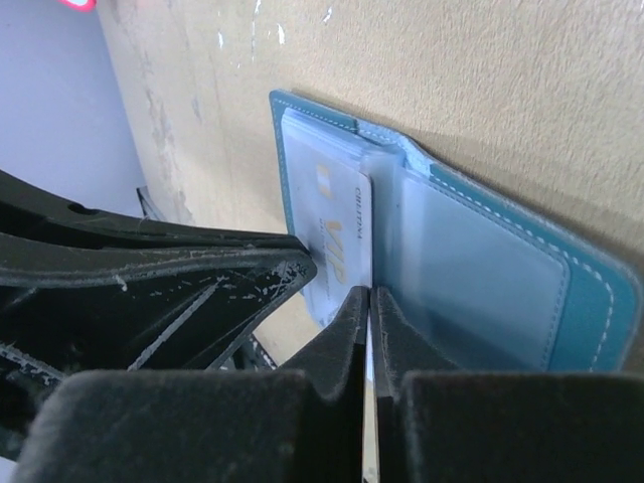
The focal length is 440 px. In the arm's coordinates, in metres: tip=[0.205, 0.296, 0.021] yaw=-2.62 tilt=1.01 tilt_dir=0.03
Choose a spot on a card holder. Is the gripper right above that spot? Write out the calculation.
Card holder: at (515, 296)
Going straight down, the gripper lands at: (400, 281)
Offset right in the picture: about 0.051 m
Offset up in the picture: about 0.025 m, after correcting for the viewing angle (in raw pixels, the point is below the landing spot)
Picture right, in the arm's axes = (cos(yaw), sin(yaw)) = (cos(-2.62), sin(-2.62)) = (-0.867, -0.498)
Picture up, in the arm's axes = (-sin(yaw), cos(yaw)) = (0.498, -0.867)
Move = offset right * picture right + offset up * picture up = 0.051 * (-0.867, -0.498) + 0.025 * (0.498, -0.867) = (-0.032, -0.047) m
Target = tip + move = (0.205, 0.296) + (-0.032, -0.047) = (0.173, 0.249) m
Distance to move = sqrt((-0.032)^2 + (-0.047)^2) = 0.057 m
Lined up (within 0.02 m)? 0.057 >= 0.02, so no
